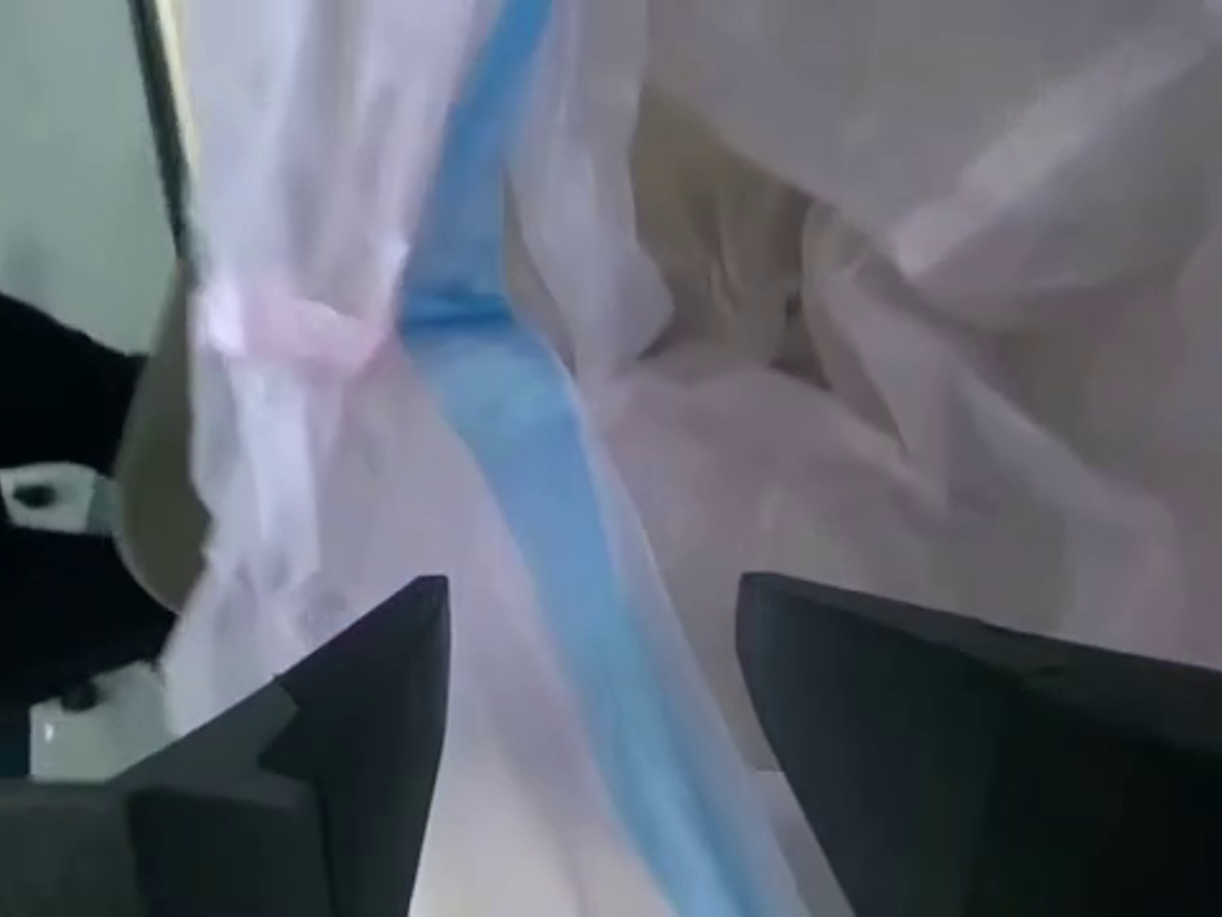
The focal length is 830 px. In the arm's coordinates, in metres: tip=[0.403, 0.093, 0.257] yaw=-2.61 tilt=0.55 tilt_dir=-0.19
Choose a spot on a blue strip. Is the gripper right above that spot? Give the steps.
Blue strip: pixel (551, 546)
Going straight down, the gripper lands at: (639, 581)
Gap right in the picture ≈ -0.015 m
Gap up in the picture ≈ 0.004 m
Picture right, in the arm's axes = (cos(yaw), sin(yaw)) = (cos(-2.61), sin(-2.61)) = (-0.862, -0.507)
Picture up, in the arm's axes = (-sin(yaw), cos(yaw)) = (0.507, -0.862)
Move = gap right · picture right + gap up · picture up = -0.015 · (-0.862, -0.507) + 0.004 · (0.507, -0.862) = (0.015, 0.004) m
New position = tip + move = (0.403, 0.093) + (0.015, 0.004) = (0.418, 0.097) m
Length of the move = √(0.015² + 0.004²) = 0.016 m
Lined up (within 0.02 m)? 0.016 < 0.02, so yes
